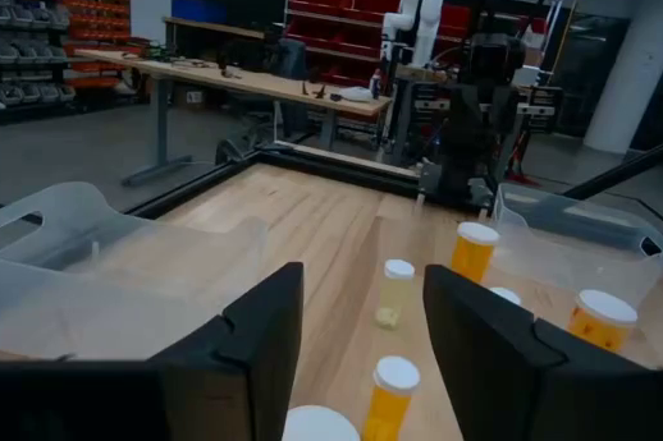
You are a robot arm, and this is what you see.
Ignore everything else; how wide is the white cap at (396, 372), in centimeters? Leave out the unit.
2.6

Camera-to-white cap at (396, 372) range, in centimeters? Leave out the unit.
25.0

